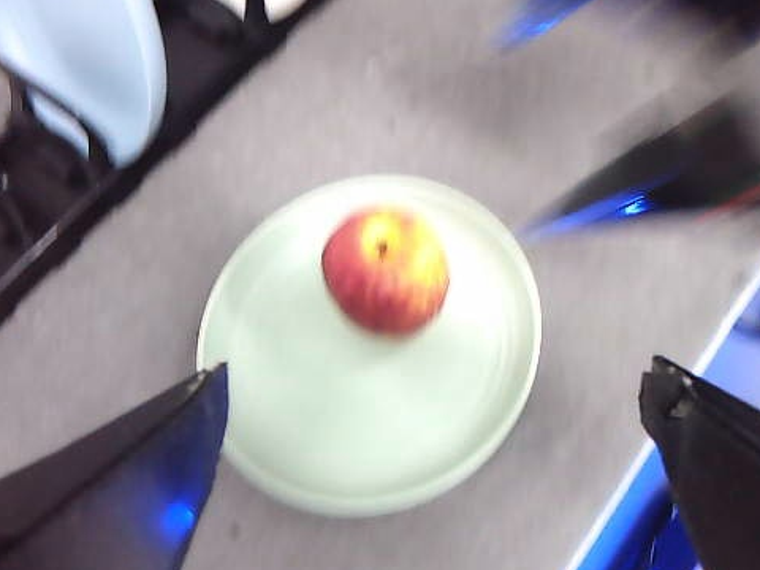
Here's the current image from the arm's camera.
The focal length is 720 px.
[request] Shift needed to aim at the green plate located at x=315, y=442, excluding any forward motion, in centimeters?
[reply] 6.9cm left and 18.1cm down.
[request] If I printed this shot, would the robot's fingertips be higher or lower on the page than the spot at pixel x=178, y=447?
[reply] Higher.
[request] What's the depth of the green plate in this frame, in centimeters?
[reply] 41.1cm.
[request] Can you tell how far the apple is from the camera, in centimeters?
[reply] 37.9cm.
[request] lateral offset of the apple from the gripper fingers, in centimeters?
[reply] 2.7cm left.
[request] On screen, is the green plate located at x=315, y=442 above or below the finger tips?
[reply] Below.
